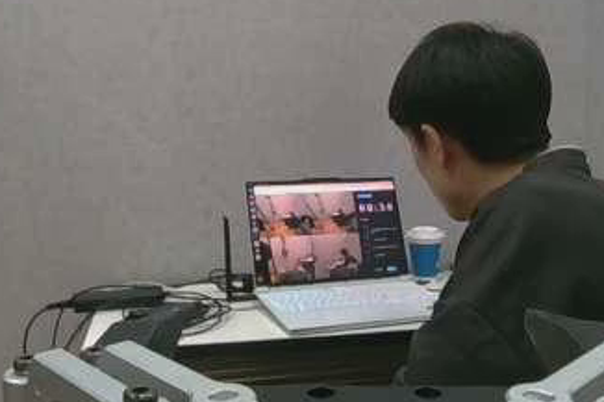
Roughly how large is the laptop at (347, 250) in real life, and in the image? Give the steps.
True span ≈ 33.6 cm
Edge pixels: (254, 260), (404, 245)
Apparent span = √((404 − 254)² + (260 − 245)²) = 151 px
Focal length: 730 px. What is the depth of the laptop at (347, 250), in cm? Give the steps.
Distance from the camera = focal length × true span ÷ apparent span = 730 × 33.6 ÷ 151 = 162.4 cm
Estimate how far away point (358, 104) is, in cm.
180.3
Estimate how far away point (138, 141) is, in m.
1.695
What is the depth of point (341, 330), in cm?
126.6
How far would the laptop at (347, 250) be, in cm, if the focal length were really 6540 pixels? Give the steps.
Distance from the camera = focal length × true span ÷ apparent span = 6540 × 33.6 ÷ 151 = 1455.3 cm
